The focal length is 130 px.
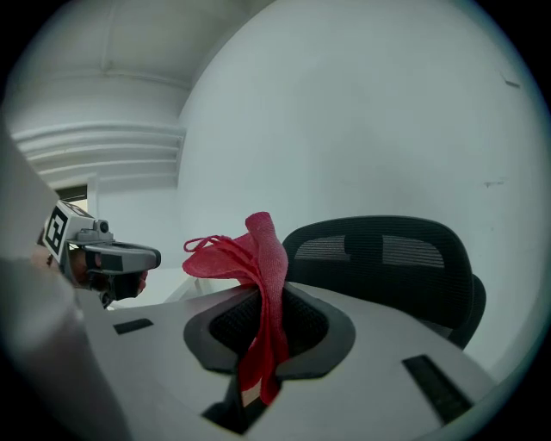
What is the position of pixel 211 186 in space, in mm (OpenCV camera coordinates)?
(-390, -195, 733)

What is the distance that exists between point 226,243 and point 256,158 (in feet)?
1.497

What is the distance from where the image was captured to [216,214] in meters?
0.734

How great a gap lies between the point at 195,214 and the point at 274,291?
3.586ft

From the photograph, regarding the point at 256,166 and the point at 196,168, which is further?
the point at 196,168

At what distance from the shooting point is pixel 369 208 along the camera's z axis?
27.1cm

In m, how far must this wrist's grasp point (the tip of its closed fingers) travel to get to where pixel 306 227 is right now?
0.173

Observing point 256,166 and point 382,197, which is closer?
point 382,197

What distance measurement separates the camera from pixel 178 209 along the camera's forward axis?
134.5cm

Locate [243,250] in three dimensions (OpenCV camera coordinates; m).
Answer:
(-0.027, 0.026, 0.105)

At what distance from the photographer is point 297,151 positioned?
37.4 cm

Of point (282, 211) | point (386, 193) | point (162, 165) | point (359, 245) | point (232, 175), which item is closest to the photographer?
point (359, 245)

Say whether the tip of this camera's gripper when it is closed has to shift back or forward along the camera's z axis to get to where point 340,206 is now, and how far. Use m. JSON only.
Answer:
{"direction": "forward", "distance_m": 0.210}

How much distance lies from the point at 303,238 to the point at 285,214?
0.613ft

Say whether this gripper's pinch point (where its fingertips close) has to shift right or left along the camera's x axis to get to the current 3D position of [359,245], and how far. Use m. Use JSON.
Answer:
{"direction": "right", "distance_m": 0.149}

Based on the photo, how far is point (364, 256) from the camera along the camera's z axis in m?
0.187

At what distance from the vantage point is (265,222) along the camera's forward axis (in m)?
0.107

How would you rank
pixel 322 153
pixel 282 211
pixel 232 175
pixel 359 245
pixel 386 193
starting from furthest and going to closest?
pixel 232 175 → pixel 282 211 → pixel 322 153 → pixel 386 193 → pixel 359 245

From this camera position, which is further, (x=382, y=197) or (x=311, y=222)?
(x=311, y=222)

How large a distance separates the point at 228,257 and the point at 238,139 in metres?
0.603

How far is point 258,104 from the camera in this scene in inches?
17.21

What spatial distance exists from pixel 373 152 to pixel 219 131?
75.9 cm

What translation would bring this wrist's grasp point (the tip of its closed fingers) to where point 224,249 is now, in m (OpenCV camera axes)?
(-0.039, -0.026, 0.004)

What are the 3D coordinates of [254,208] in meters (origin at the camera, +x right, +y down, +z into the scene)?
(-0.086, -0.040, 0.524)

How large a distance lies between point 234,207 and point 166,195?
1295 millimetres

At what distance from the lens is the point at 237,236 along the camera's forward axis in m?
0.627

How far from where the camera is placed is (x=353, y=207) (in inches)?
11.64
